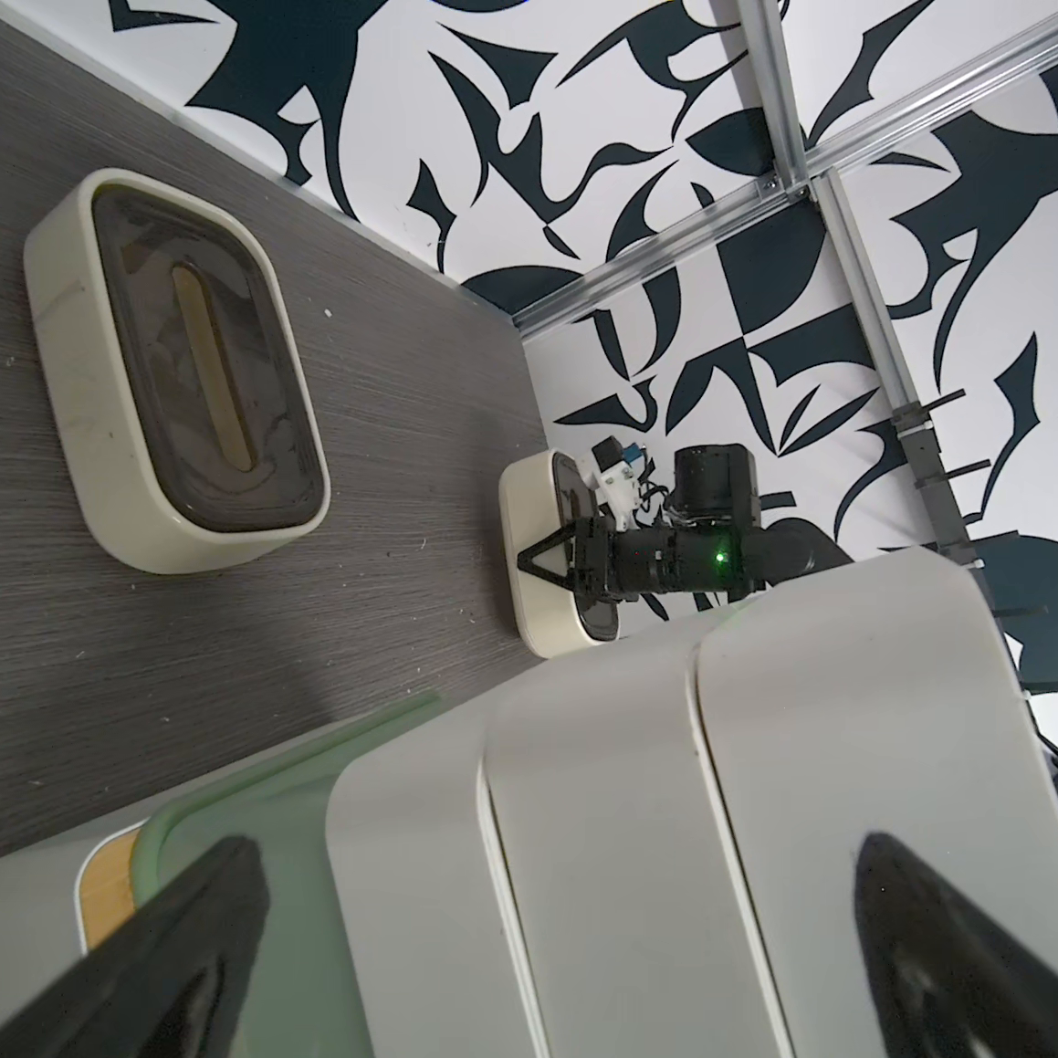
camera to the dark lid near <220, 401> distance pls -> 34.2 cm.
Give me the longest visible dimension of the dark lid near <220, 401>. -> 18.3 cm.
